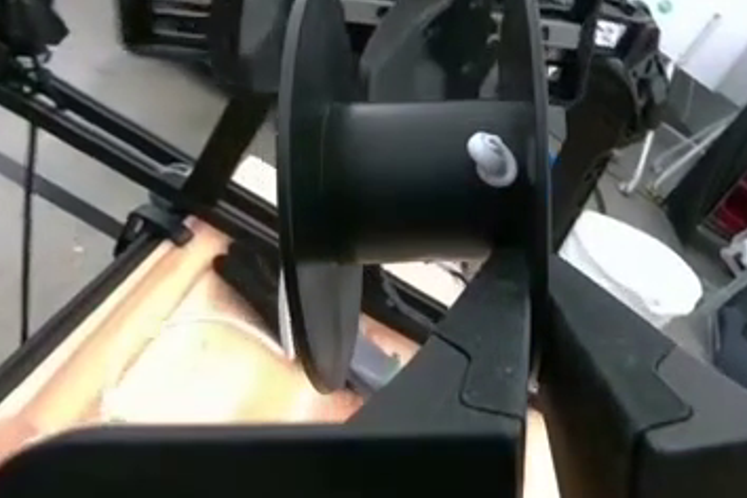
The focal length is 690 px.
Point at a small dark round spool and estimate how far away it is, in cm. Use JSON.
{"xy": [387, 201], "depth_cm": 11.6}
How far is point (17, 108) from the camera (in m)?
0.71
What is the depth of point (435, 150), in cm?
11.6
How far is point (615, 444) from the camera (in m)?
0.07
